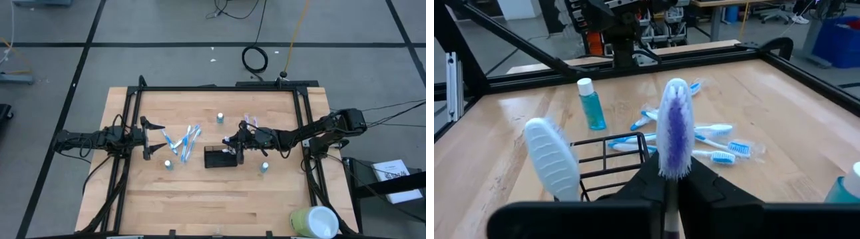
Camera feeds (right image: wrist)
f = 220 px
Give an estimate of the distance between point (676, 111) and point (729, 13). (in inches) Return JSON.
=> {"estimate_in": 164.5}
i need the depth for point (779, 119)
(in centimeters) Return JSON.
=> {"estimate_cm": 35.3}
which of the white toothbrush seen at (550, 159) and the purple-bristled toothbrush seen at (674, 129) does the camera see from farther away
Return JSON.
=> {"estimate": "white toothbrush"}
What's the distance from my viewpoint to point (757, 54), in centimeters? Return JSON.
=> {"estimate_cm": 55.8}
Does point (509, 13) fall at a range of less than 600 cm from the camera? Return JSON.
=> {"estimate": true}
